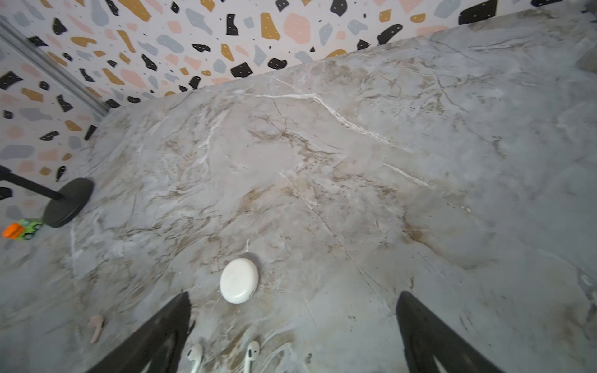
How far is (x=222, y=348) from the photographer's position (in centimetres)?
24.3

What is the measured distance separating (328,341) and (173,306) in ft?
0.627

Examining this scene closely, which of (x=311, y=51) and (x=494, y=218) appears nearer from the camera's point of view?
(x=494, y=218)

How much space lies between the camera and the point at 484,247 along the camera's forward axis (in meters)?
0.216

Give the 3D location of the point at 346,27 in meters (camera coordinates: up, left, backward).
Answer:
(0.305, -0.109, -0.435)

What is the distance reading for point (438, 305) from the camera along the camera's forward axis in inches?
8.06

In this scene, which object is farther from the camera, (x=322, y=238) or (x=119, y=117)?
(x=119, y=117)

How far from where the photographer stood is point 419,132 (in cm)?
30.3

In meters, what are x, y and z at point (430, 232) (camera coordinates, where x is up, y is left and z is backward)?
(-0.051, -0.155, -0.237)

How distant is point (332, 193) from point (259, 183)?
0.405ft

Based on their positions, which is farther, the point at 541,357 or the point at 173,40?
the point at 173,40

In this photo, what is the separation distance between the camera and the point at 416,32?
1.386 ft

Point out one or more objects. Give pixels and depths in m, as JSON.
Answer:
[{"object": "pinkish earbud", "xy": [96, 325], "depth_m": 0.308}]

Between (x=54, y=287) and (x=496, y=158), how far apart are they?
0.718m

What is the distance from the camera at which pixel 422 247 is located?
0.762ft

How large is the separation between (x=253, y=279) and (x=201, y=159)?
26.8 centimetres

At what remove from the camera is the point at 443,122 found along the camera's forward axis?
0.982 ft

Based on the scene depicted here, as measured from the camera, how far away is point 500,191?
0.236 meters
